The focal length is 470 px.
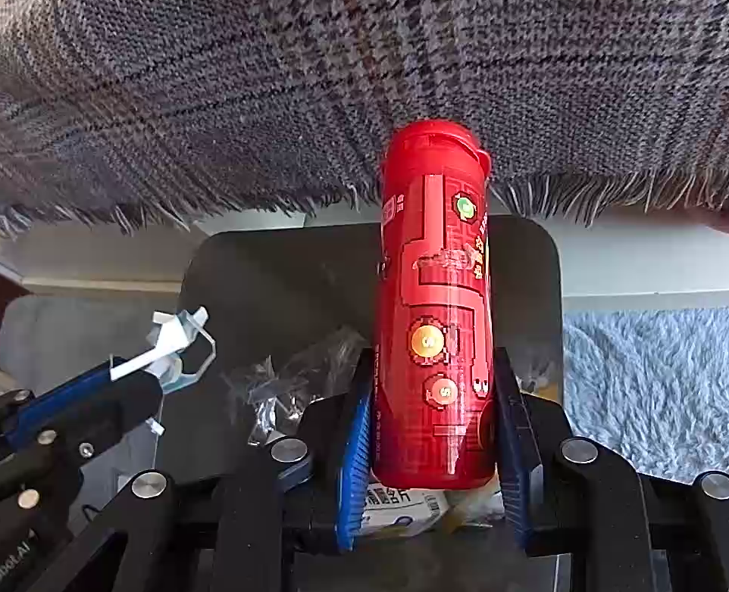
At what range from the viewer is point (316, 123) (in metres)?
0.16

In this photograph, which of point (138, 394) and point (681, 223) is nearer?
point (138, 394)

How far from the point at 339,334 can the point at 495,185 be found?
9.3 cm

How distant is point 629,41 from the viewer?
101mm

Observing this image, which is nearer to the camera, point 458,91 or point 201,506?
point 201,506

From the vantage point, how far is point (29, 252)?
62.1 cm

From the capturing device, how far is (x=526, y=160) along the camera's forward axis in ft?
0.54

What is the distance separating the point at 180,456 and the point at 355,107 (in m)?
0.18

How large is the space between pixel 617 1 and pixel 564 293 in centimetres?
28.8

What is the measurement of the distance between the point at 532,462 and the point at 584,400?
0.33 meters

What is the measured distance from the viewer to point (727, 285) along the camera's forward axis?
0.993 ft

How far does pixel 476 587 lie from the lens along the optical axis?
150mm

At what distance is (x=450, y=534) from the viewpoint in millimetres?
162

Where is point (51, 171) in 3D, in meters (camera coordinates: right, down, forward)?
(-0.185, -0.065, 0.220)

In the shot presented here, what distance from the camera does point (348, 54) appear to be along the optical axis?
0.13m

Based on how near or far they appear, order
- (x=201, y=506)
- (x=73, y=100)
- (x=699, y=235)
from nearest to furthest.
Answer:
(x=201, y=506), (x=73, y=100), (x=699, y=235)

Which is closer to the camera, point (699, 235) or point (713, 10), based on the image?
point (713, 10)

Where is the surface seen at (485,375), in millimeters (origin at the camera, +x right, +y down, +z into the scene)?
(26, 17, 98)

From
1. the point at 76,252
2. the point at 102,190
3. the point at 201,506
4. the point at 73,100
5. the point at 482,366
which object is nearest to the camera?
the point at 201,506

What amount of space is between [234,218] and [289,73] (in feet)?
0.45

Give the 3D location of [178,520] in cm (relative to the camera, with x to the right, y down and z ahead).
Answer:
(-3.3, 3.9, 7.0)

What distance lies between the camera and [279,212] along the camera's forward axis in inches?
9.59
